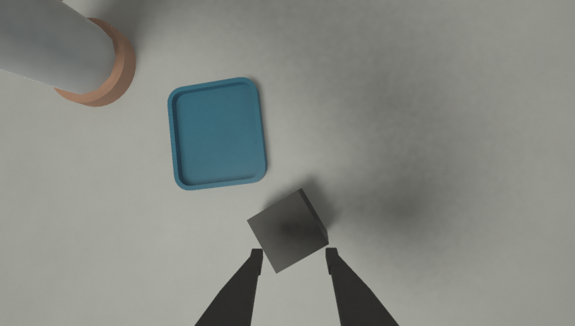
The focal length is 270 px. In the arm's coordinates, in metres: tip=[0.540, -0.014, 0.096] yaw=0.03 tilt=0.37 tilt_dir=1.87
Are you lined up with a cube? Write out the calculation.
Cube: at (289, 230)
Where the gripper would land: (298, 238)
Gap right in the image ≈ -0.007 m
Gap up in the image ≈ 0.006 m
Image right, in the arm's axes = (cos(yaw), sin(yaw)) = (cos(0.03), sin(0.03)) = (1.000, 0.030)
Image up, in the arm's axes = (-sin(yaw), cos(yaw)) = (-0.030, 1.000)
Move = gap right × image right + gap up × image up = -0.007 × (1.000, 0.030) + 0.006 × (-0.030, 1.000) = (-0.007, 0.006) m
New position = tip + move = (0.540, -0.014) + (-0.007, 0.006) = (0.533, -0.008) m
Distance to move = √((-0.007)² + 0.006²) = 0.009 m
Lined up (within 0.02 m)? 0.009 < 0.02, so yes
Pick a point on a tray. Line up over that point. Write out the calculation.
Tray: at (217, 134)
Where the gripper would land: (298, 238)
Gap right in the image ≈ -0.084 m
Gap up in the image ≈ 0.093 m
Image right, in the arm's axes = (cos(yaw), sin(yaw)) = (cos(0.03), sin(0.03)) = (1.000, 0.030)
Image up, in the arm's axes = (-sin(yaw), cos(yaw)) = (-0.030, 1.000)
Move = gap right × image right + gap up × image up = -0.084 × (1.000, 0.030) + 0.093 × (-0.030, 1.000) = (-0.087, 0.090) m
New position = tip + move = (0.540, -0.014) + (-0.087, 0.090) = (0.453, 0.076) m
Distance to move = √((-0.087)² + 0.090²) = 0.125 m
Lined up before the move (within 0.02 m)? 0.125 ≥ 0.02, so no
